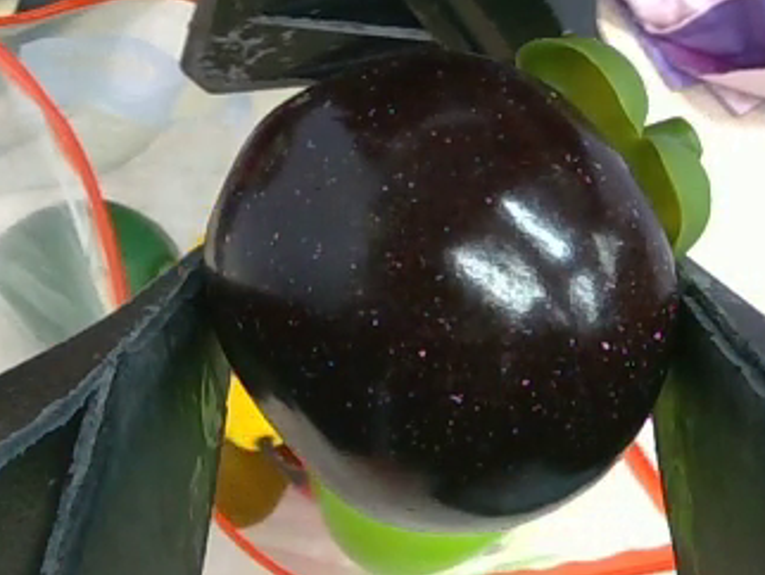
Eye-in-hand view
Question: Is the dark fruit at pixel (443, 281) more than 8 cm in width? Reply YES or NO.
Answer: NO

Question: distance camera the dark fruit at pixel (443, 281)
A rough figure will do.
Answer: 11 cm

